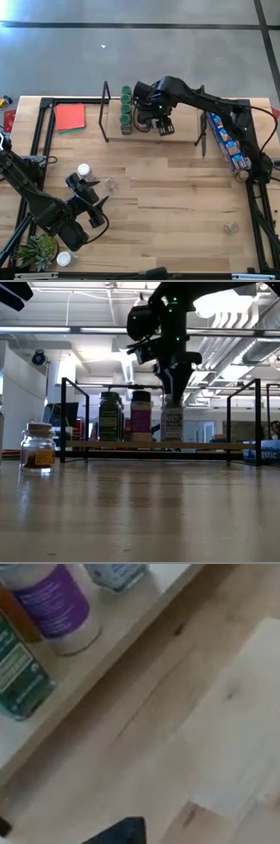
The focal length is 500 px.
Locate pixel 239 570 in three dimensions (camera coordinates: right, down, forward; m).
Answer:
(0.097, -0.129, 0.488)

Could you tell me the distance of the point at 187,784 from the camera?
352 mm

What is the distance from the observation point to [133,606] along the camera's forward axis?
43.8 centimetres

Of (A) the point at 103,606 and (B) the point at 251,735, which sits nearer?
(B) the point at 251,735

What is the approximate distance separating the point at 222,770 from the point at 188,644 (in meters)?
0.143

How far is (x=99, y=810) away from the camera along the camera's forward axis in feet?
1.209

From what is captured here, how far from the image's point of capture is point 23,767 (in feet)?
1.408

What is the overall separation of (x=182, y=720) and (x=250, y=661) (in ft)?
0.245

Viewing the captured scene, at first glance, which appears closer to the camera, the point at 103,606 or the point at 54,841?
the point at 54,841

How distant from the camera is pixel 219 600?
0.472 m

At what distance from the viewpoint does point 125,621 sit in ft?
1.408

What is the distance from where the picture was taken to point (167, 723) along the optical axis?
0.398 metres

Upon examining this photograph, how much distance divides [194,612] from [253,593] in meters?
0.057

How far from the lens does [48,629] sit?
0.406 metres

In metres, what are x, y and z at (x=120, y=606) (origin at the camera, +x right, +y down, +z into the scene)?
(-0.015, -0.083, 0.445)

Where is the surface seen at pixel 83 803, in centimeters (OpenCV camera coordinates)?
(-4.1, 7.5, 37.9)

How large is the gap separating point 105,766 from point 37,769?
6.3 cm

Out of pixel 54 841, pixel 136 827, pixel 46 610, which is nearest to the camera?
pixel 136 827

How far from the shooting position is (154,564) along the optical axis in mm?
468

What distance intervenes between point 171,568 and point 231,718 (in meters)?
0.159

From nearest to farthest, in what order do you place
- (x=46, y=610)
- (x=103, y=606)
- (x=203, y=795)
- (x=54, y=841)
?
(x=203, y=795), (x=54, y=841), (x=46, y=610), (x=103, y=606)

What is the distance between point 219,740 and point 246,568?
0.670ft

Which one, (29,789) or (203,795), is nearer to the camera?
(203,795)
